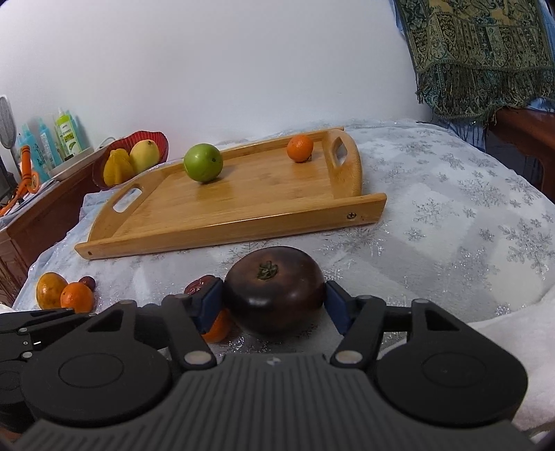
> Depth estimate for the spot at (169, 82), please. (in centimeters)
The spot at (169, 82) is at a depth of 66.0 cm.
> For the spot at (61, 279) and the spot at (302, 163), which is farther from the camera?
When the spot at (61, 279) and the spot at (302, 163) are compared by camera distance, the farther is the spot at (302, 163).
> How far does the spot at (114, 181) lie from the point of view of this shot? (in centimeters)
The spot at (114, 181) has a depth from the camera of 51.1 cm.
> Does the camera see the spot at (303, 351) at a greater distance than the spot at (328, 224)?
No
> Depth to the spot at (402, 45), please. (in centimeters)
The estimated depth of the spot at (402, 45) from the camera is 54.0 cm.
> how far away is the spot at (169, 82) from the spot at (303, 351)
(in centimeters)
The spot at (303, 351) and the spot at (169, 82) are 79.8 cm apart.
